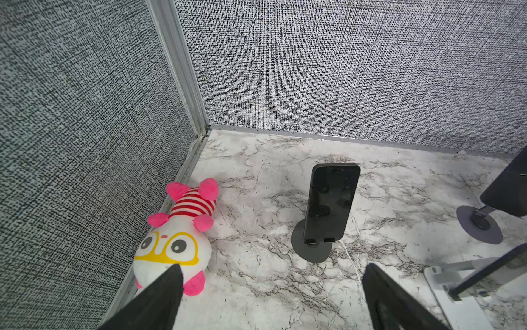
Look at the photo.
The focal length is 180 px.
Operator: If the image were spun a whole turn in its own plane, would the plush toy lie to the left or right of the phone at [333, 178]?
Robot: left
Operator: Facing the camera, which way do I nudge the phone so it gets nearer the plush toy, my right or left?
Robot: right
